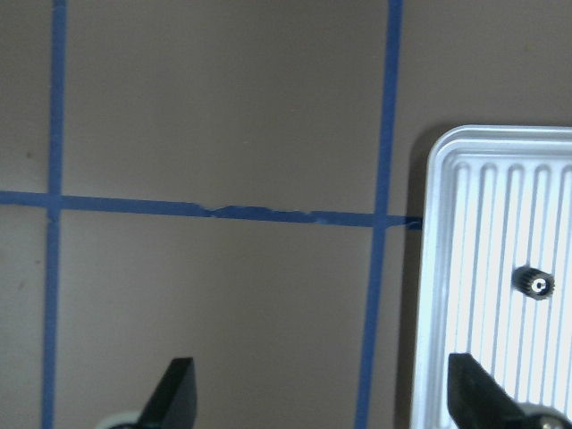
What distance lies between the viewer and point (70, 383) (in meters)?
0.32

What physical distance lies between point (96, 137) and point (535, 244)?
33.2 cm

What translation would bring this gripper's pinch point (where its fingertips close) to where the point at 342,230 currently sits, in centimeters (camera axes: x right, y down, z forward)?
(2.9, -4.6, 14.7)

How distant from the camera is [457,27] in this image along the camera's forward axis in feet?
0.97

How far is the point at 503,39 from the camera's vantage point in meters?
0.30

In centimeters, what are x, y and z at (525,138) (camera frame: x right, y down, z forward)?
(17.1, -5.5, 29.9)

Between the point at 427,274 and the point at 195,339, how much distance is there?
180mm

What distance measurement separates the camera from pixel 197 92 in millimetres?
297

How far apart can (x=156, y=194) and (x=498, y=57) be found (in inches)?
10.45

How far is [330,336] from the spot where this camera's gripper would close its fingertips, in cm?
15.9

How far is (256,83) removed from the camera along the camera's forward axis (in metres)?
0.30

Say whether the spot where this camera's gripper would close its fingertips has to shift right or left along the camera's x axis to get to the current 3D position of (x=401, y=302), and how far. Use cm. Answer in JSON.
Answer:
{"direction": "right", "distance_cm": 7.4}

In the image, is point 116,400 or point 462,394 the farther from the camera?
point 116,400

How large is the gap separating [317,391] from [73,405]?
0.613 ft

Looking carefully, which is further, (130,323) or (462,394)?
(130,323)

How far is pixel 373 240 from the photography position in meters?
0.31

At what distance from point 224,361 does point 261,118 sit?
18.3cm

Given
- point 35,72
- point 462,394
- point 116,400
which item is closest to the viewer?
point 462,394

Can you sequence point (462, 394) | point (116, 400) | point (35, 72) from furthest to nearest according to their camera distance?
point (116, 400) → point (35, 72) → point (462, 394)

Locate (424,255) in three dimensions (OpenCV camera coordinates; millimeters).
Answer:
(100, 30, 304)

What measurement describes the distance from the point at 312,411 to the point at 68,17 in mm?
339

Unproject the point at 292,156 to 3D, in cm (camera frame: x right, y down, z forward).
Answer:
(0.4, -4.2, 30.2)

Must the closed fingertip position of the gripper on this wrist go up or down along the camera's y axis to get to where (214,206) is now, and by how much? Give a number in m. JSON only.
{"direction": "up", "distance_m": 0.064}

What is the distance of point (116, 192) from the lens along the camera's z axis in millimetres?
303

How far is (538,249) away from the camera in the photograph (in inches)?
12.13

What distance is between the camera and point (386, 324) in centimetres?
31.4

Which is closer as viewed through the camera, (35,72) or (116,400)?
(35,72)
